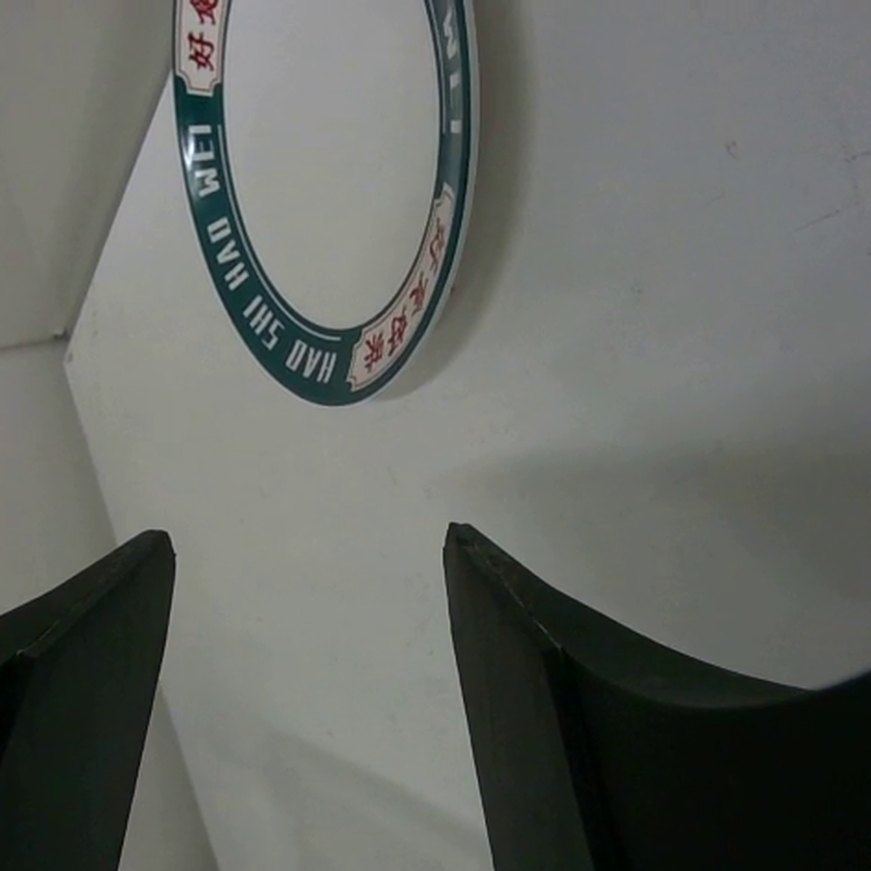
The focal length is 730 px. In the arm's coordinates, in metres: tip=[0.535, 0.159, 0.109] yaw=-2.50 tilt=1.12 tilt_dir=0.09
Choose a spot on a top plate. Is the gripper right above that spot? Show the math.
Top plate: at (349, 139)
Where the gripper would land: (570, 467)
Offset right in the image ≈ -0.091 m
Offset up in the image ≈ 0.078 m
Image right, in the arm's axes = (cos(yaw), sin(yaw)) = (cos(-2.50), sin(-2.50)) = (-0.801, -0.598)
Image up, in the arm's axes = (-sin(yaw), cos(yaw)) = (0.598, -0.801)
Move = offset right · image right + offset up · image up = -0.091 · (-0.801, -0.598) + 0.078 · (0.598, -0.801) = (0.120, -0.008) m
Goal = tip + move = (0.535, 0.159) + (0.120, -0.008) = (0.655, 0.151) m
Distance to move = √(0.120² + (-0.008)²) = 0.120 m
Lined up (within 0.02 m)? 0.120 ≥ 0.02, so no
